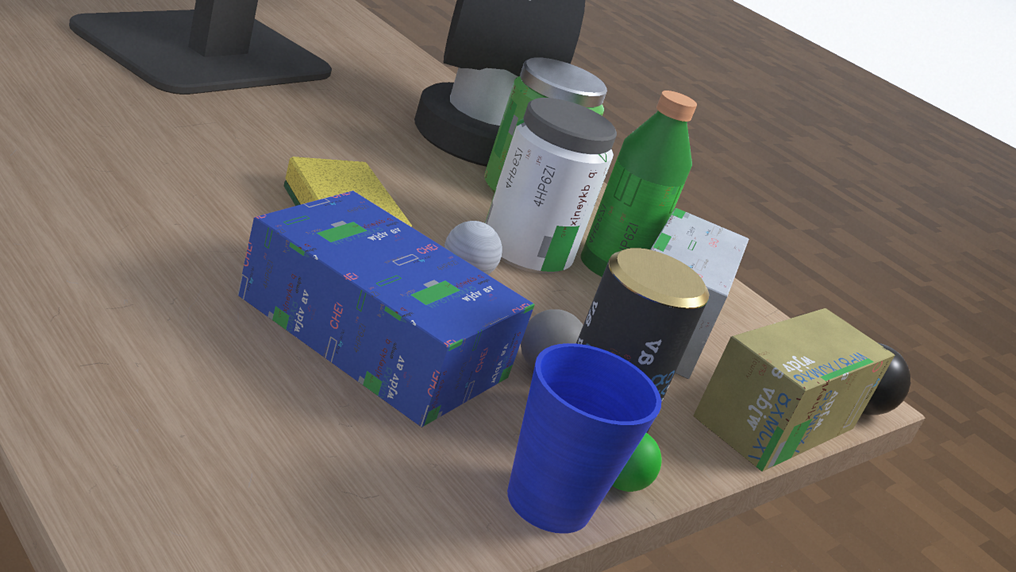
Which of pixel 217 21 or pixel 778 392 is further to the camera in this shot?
pixel 217 21

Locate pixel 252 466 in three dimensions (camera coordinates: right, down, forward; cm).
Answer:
(-14.0, 9.9, 59.1)

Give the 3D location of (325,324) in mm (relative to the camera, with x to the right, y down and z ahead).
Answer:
(-117, 25, 689)

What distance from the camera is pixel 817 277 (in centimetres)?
292.5

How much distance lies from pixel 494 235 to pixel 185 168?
0.256 m

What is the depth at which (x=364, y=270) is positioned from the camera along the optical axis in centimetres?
68.3

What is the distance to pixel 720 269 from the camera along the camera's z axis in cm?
81.6

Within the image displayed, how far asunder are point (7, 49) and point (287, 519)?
23.99 inches

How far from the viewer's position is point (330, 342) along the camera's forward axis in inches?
27.19

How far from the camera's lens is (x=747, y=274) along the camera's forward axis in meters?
2.800

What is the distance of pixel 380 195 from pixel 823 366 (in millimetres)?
366

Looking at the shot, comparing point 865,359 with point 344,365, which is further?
point 865,359

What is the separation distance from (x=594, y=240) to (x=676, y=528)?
12.13 inches

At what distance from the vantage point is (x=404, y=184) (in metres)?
0.962

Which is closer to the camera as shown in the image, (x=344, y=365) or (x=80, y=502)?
(x=80, y=502)

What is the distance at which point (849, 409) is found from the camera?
79.1 centimetres

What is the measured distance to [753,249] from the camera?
116.65 inches
